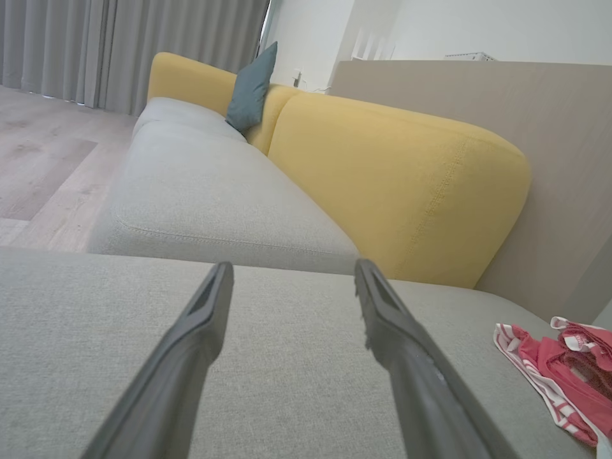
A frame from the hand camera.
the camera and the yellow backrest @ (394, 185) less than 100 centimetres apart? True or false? true
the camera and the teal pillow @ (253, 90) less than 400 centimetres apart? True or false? true
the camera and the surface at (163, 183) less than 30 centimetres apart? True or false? false
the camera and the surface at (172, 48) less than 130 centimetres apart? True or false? false
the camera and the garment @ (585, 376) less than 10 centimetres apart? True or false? false
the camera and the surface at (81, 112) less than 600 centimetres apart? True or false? true
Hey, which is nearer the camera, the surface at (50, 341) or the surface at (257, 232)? surface at (50, 341)
